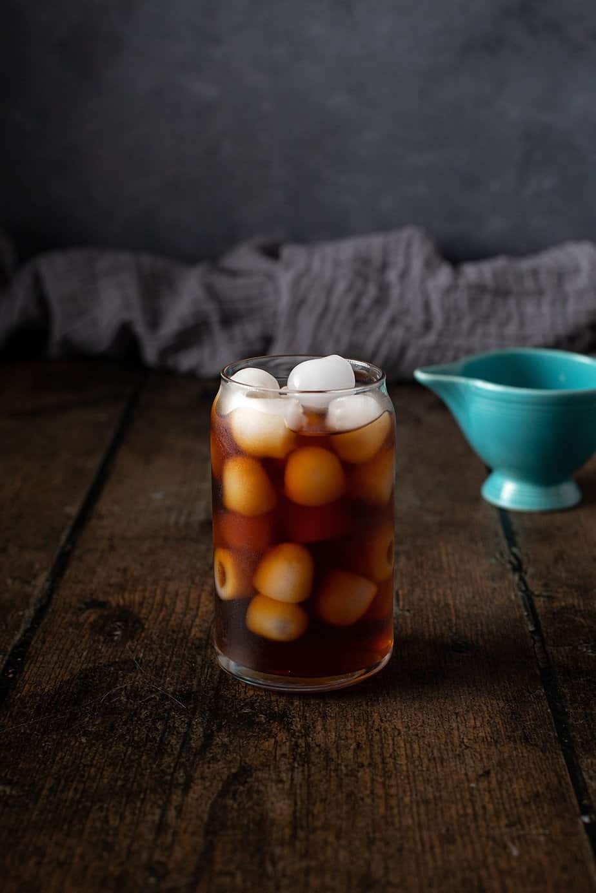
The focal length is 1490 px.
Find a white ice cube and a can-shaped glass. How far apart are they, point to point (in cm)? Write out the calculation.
White ice cube: pixel (321, 379), depth ≈ 60.6 cm
Can-shaped glass: pixel (302, 527), depth ≈ 60.9 cm
Difference across the image ≈ 6.1 cm
Depth difference = 60.9 − 60.6 = 0.3 cm
Distance = √(difference across the image² + depth difference²) = √(6.1² + 0.3²) = 6.1 cm
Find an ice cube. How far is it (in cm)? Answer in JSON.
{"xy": [262, 428], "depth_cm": 60.3}
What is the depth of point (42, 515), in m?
0.83
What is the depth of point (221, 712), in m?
0.62
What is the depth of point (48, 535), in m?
0.80
